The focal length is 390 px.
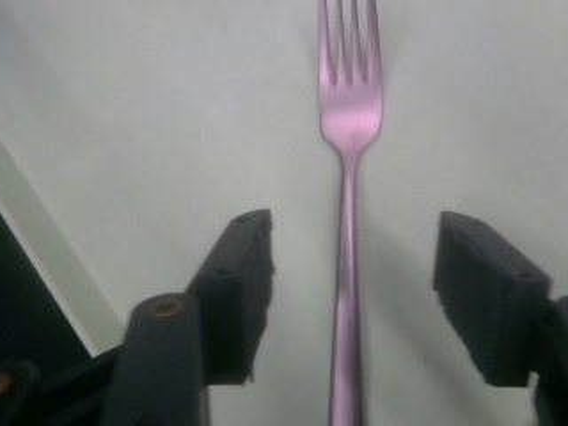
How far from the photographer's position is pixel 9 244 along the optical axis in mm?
172

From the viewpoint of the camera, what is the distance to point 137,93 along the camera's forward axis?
0.169 metres

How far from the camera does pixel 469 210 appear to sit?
0.128 metres

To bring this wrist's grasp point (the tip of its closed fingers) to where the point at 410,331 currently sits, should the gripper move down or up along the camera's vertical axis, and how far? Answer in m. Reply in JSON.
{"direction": "down", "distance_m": 0.034}

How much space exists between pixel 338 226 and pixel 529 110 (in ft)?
0.258

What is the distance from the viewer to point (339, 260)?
137 mm

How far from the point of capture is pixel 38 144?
0.177 metres

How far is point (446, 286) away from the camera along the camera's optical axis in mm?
91

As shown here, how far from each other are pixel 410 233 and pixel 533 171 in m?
0.047

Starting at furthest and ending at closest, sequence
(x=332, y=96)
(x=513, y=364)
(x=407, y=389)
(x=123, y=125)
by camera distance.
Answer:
(x=123, y=125) → (x=332, y=96) → (x=407, y=389) → (x=513, y=364)

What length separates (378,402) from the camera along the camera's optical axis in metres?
0.128

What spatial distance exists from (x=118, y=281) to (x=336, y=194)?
9.3 centimetres

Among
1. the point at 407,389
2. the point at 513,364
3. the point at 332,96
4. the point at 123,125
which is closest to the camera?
the point at 513,364

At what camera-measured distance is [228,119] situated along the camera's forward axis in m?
0.156

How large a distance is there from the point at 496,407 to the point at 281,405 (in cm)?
7.2

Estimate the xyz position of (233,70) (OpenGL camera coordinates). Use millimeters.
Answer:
(-20, 58, -159)

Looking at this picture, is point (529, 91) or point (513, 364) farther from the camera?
point (529, 91)

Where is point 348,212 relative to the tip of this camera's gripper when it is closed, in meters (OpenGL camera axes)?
(0.004, 0.007, -0.027)

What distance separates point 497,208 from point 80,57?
18.4 cm

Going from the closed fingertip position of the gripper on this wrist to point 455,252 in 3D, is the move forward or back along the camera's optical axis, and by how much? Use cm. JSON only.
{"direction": "back", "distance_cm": 2.5}

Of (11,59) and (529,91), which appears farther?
(11,59)

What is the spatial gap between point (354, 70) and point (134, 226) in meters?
0.106

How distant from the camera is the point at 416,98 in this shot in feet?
0.454

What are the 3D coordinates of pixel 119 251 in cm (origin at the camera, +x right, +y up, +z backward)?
(-6.5, -1.5, -16.0)

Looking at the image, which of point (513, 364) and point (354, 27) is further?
point (354, 27)

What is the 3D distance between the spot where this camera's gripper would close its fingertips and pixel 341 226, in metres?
0.028

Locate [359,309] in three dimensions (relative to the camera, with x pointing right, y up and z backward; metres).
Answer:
(0.027, -0.034, -0.133)
